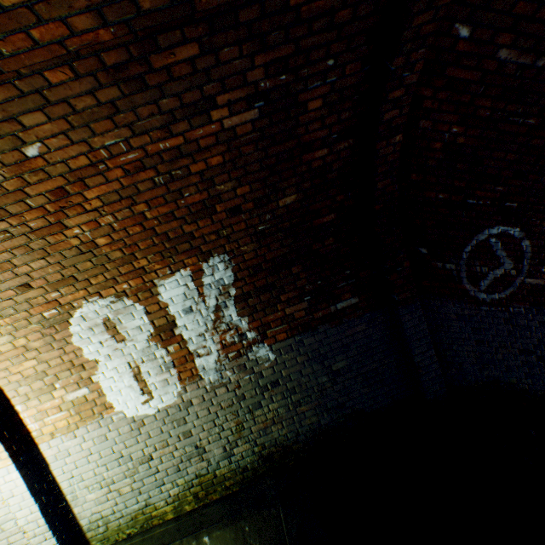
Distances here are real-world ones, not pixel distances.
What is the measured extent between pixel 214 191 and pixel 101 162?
2.98 feet

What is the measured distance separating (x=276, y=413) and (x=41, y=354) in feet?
9.30

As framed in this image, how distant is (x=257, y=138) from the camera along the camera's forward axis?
92.2 inches

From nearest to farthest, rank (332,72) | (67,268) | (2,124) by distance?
(2,124), (332,72), (67,268)

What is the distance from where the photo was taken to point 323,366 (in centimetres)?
353

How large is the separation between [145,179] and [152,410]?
273cm

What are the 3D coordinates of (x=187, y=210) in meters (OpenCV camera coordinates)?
(-0.82, -0.60, 2.65)

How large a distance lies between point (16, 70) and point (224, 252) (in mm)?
2008

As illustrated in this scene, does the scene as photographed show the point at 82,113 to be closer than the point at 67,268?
Yes

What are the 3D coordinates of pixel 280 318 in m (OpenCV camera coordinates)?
(0.10, 0.58, 3.39)

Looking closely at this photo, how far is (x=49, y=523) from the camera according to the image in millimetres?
3166

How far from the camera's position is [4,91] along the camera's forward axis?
1.46 m

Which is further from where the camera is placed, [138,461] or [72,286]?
[138,461]

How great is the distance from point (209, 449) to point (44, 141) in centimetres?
361

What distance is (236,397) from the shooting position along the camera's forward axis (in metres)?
3.45

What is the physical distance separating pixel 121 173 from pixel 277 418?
10.7 feet

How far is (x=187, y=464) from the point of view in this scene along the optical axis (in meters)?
3.46

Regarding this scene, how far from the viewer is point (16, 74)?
4.61 ft

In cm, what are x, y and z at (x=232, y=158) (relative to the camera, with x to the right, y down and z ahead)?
(-36, -101, 241)

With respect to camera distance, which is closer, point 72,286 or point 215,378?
point 72,286

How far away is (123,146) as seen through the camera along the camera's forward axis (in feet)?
6.61

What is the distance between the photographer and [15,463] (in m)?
3.05

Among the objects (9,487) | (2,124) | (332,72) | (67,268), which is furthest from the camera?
(9,487)
